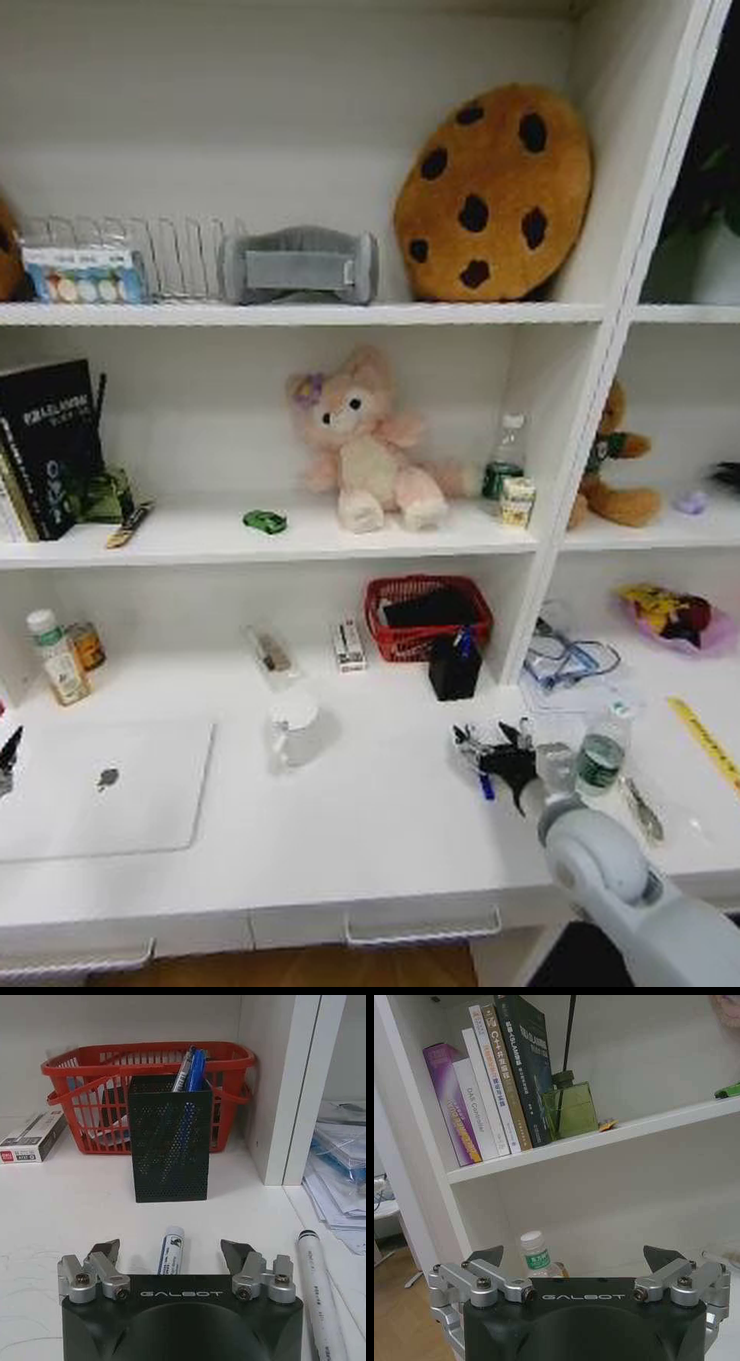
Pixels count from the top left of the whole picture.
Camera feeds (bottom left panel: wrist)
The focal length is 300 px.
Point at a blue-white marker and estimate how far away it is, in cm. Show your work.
Location: (169, 1250)
Edges: (161, 1249), (182, 1252)
Apparent size = sqrt((182 - 161)^2 + (1252 - 1249)^2) = 21 px
Physical size: about 1.6 cm
Distance from the camera = focal length * physical size / apparent size = 300 * 1.6 / 21 = 22.9 cm
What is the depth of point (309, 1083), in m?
0.261
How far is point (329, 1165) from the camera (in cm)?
31.2
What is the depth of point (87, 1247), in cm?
24.8
